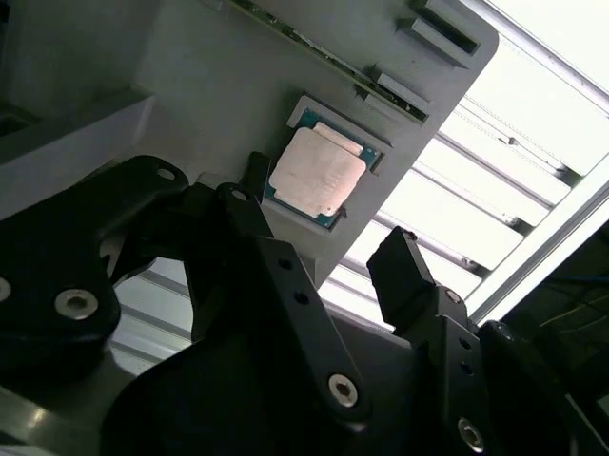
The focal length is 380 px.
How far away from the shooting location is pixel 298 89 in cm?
19.7

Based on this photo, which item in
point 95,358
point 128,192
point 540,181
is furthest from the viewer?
point 540,181

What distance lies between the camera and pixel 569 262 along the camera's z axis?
3.902ft

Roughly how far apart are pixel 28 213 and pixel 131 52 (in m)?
0.151

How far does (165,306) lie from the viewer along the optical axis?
276mm

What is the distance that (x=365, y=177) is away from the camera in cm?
21.8

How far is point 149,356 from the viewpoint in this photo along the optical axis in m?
0.302

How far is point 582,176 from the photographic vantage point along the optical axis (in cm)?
22.7

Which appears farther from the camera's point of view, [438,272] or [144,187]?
[438,272]

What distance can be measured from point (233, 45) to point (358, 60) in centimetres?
6.3

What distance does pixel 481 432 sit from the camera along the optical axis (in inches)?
2.66

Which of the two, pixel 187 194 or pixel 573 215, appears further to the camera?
pixel 573 215

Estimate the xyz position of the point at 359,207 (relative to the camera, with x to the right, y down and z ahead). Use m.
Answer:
(0.034, -0.011, 0.228)

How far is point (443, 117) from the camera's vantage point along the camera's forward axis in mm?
203

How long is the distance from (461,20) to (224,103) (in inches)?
4.74

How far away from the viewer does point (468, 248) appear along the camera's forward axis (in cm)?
25.1

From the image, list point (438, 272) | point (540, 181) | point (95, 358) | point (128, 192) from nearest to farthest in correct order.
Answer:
point (95, 358) → point (128, 192) → point (540, 181) → point (438, 272)

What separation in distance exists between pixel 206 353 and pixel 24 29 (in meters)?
0.209

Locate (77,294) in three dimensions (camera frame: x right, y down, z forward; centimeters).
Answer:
(-3.7, 1.1, 6.1)

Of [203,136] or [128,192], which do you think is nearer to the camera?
[128,192]

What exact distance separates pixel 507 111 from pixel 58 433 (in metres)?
0.236

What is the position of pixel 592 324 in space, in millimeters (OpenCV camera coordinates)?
(1030, 351, 1325)

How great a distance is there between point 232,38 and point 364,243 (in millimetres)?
144
